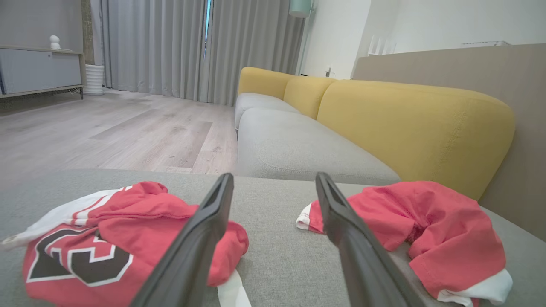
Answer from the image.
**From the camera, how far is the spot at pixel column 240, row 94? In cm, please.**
253.5 centimetres

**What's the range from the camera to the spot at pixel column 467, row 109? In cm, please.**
64.6 centimetres

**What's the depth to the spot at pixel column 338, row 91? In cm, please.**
143.3 centimetres

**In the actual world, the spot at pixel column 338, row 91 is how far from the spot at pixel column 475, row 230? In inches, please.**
52.3 inches

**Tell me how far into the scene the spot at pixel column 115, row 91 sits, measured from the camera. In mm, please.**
2940 millimetres

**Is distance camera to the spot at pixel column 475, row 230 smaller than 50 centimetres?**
yes

